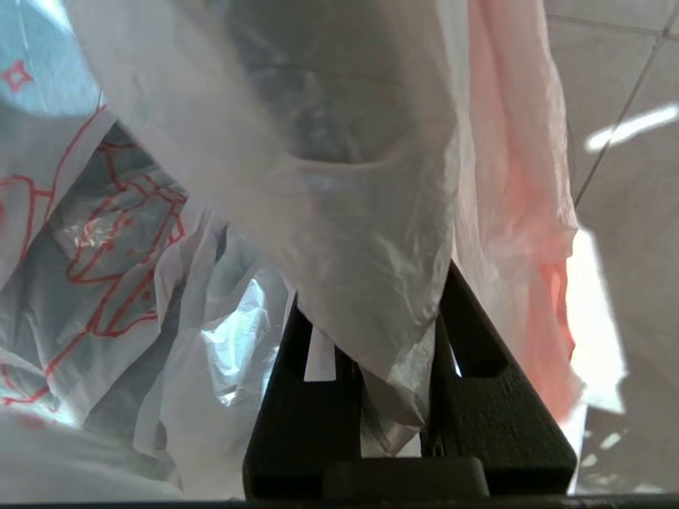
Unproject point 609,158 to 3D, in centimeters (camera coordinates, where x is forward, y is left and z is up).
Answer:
(35.4, -21.0, 7.5)

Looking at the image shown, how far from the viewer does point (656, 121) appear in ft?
1.083

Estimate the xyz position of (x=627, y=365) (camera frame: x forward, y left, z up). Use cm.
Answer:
(46.6, -29.6, -11.5)

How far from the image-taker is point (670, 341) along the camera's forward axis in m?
0.437

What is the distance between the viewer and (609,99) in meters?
0.330

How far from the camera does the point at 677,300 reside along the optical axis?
0.409m

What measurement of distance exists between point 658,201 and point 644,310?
0.385 ft

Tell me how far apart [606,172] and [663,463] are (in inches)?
15.61

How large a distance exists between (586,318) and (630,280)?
0.055 metres

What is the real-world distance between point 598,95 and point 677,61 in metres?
0.049

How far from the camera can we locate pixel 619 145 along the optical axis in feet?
1.134

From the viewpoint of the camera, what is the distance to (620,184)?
0.363 meters

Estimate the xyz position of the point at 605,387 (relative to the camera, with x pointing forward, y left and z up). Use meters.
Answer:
(0.489, -0.287, -0.143)

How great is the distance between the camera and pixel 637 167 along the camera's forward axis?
13.87 inches

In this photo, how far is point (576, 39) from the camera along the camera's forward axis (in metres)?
0.313

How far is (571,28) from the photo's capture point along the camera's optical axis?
31.0 cm
